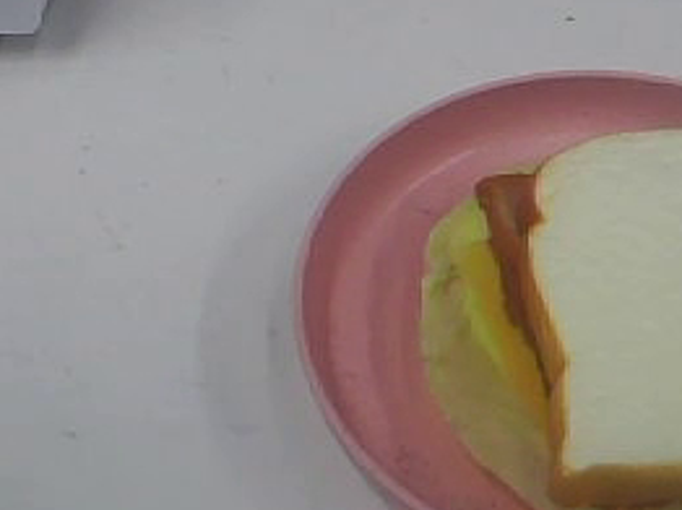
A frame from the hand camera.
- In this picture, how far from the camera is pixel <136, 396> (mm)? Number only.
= 430
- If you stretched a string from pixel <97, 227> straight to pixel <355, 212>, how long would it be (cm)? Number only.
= 9.8
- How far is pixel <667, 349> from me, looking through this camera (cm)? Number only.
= 37.2
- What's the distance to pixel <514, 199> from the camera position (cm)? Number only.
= 42.2
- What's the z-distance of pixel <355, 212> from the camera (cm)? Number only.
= 45.2
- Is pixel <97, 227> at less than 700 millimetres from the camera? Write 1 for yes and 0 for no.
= 1
